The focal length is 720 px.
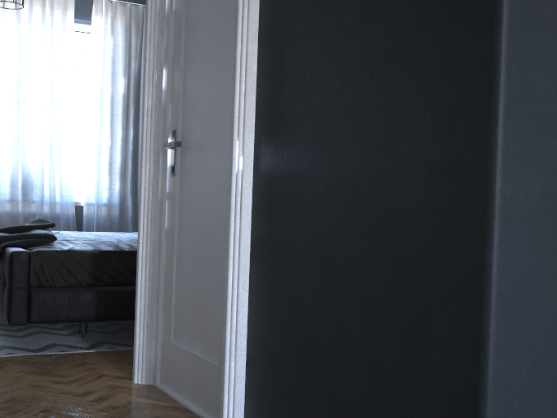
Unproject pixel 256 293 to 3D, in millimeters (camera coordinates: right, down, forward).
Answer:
(-74, 287, 2459)

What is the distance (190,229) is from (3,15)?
4.32 metres

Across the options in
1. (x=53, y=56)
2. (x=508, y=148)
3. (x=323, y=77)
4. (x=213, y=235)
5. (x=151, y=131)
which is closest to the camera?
(x=508, y=148)

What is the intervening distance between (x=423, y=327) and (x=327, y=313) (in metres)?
0.41

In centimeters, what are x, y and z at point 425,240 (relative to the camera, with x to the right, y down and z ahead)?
(35, 7, 174)

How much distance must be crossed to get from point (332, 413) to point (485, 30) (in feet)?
3.61

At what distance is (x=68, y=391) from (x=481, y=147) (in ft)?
7.38

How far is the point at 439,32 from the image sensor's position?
172 cm

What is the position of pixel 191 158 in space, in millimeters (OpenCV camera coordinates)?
(-371, -214, 3072)

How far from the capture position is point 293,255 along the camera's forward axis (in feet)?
7.41

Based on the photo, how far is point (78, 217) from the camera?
699cm

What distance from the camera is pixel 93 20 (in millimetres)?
6820

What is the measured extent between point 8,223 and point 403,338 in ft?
17.8

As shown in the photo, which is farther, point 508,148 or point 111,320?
point 111,320

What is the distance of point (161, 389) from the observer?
10.6 feet

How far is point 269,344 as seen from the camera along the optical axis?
2.37m

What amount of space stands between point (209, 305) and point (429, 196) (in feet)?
4.45

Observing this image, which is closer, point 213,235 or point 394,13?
point 394,13

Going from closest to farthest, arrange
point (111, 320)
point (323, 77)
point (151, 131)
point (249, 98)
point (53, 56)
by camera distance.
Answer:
point (323, 77)
point (249, 98)
point (151, 131)
point (111, 320)
point (53, 56)

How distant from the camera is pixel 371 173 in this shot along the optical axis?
193 cm

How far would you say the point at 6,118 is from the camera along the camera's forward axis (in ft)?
21.0

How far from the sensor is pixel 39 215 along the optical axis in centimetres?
653

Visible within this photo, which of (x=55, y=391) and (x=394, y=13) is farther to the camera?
(x=55, y=391)
